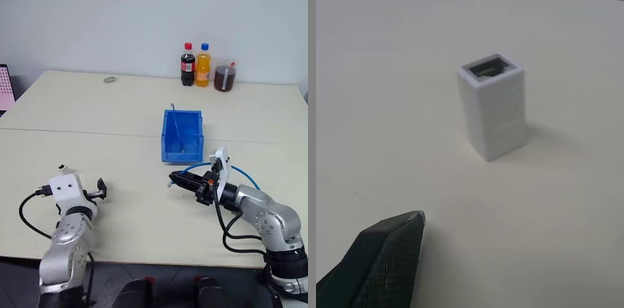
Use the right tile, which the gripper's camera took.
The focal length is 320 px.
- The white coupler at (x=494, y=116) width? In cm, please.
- 2.4 cm
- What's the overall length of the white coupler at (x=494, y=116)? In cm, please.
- 3.7 cm
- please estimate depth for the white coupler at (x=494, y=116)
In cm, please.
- 11.3 cm
